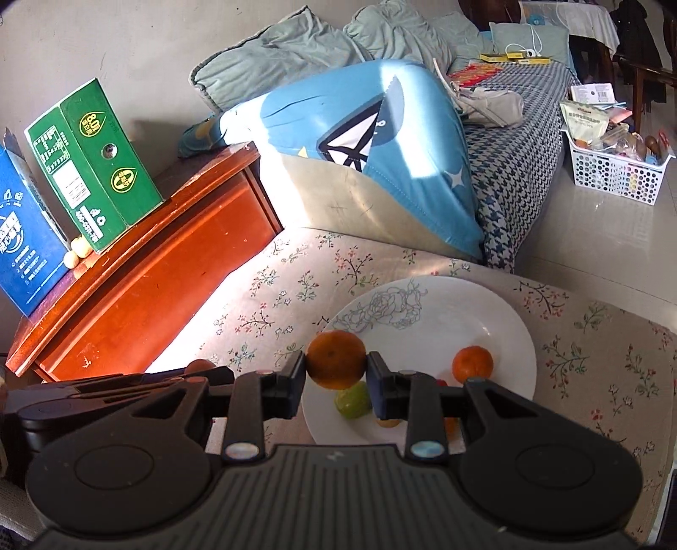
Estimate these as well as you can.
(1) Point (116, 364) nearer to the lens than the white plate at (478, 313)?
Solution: no
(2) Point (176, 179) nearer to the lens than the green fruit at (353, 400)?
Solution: no
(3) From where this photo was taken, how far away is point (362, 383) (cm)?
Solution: about 24.6 cm
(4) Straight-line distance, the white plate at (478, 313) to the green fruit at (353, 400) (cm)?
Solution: about 13.8 cm
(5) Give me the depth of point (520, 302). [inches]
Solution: about 10.4 in
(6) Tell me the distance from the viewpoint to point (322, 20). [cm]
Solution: about 74.2 cm
